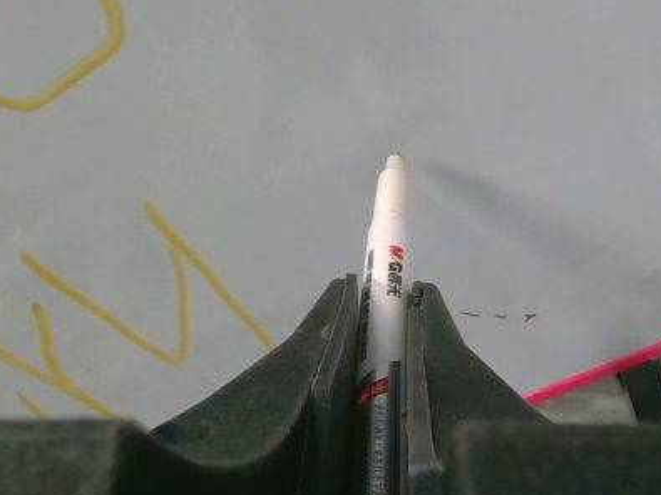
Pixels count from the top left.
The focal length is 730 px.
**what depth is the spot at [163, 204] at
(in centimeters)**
20.6 cm

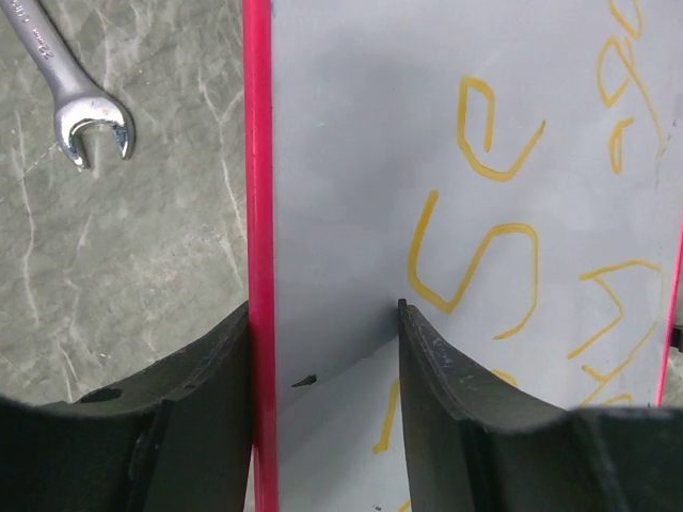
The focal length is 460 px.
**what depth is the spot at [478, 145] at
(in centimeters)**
16.5 cm

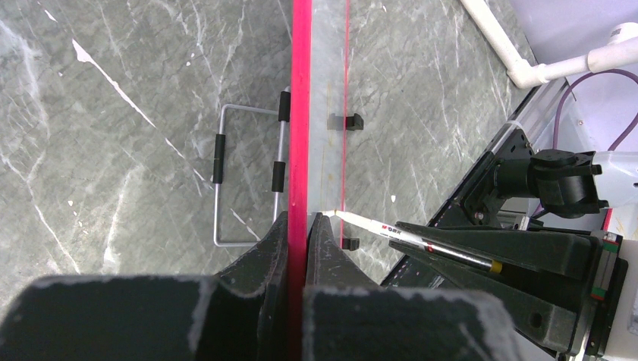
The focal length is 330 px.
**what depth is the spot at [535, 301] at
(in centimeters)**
17.1 cm

